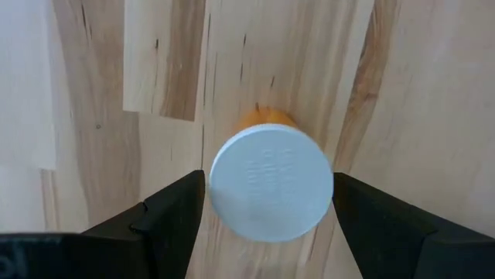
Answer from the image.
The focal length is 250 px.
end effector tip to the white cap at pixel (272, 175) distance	0.8 in
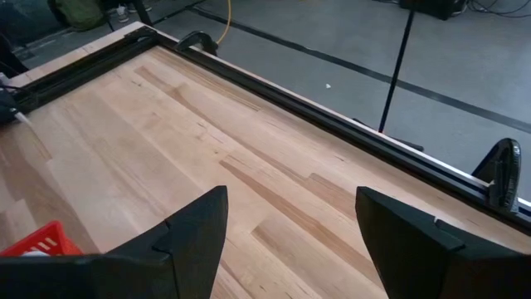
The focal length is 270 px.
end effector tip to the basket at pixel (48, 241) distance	12.2 in
